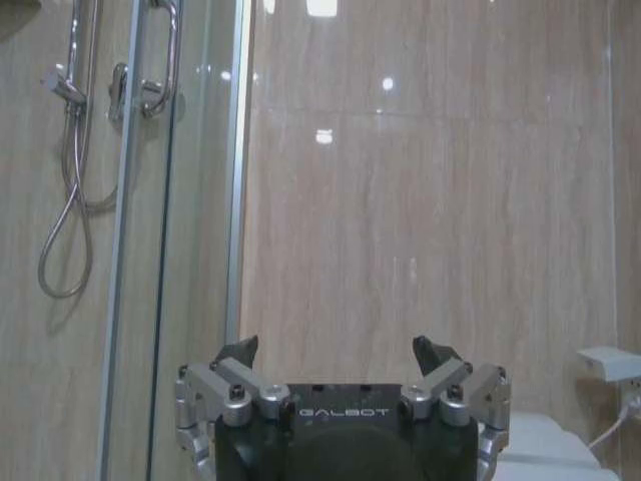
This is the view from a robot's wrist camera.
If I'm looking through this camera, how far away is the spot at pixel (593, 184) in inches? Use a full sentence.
The spot at pixel (593, 184) is at a depth of 36.4 inches.
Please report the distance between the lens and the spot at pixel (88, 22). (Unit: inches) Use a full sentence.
Looking through the camera, the spot at pixel (88, 22) is about 36.3 inches away.
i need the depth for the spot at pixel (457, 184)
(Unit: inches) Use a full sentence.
The camera is separated from the spot at pixel (457, 184) by 36.9 inches.
